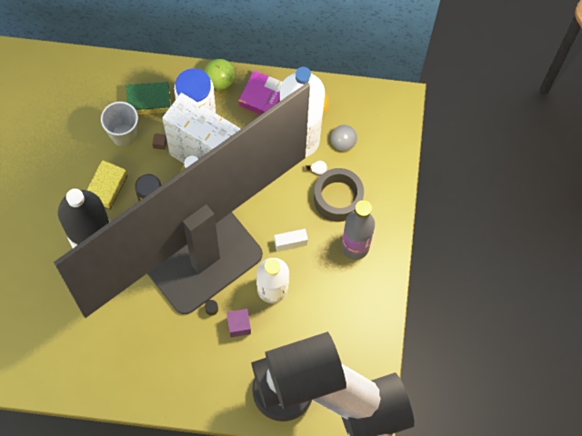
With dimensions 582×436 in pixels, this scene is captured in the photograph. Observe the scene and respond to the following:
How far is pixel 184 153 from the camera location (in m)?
2.504

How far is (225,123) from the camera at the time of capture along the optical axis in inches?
94.09

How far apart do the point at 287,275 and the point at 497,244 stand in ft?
3.467

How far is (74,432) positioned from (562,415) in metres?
1.259

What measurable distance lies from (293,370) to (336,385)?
0.235ft

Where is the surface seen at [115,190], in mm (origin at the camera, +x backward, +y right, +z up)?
(-2510, -367, 58)

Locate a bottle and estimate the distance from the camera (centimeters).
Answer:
(358, 232), 235.4 centimeters

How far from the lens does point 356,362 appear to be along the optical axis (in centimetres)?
242.4

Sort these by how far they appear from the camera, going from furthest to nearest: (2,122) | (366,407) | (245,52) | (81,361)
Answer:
(245,52) → (2,122) → (81,361) → (366,407)

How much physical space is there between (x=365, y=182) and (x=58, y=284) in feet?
2.225

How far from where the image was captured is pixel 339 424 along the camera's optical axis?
93.72 inches

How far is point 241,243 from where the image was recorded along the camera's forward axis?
2496 mm

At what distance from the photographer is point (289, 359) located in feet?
5.885

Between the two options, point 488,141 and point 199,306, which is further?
point 488,141

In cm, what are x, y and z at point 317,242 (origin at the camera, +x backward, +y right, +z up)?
(-251.1, 5.6, -5.1)

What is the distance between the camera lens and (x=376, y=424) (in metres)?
1.887

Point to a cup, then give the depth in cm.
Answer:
[120,123], 258.4 cm

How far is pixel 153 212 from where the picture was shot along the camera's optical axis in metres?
2.089

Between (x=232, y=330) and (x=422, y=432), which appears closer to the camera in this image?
(x=232, y=330)
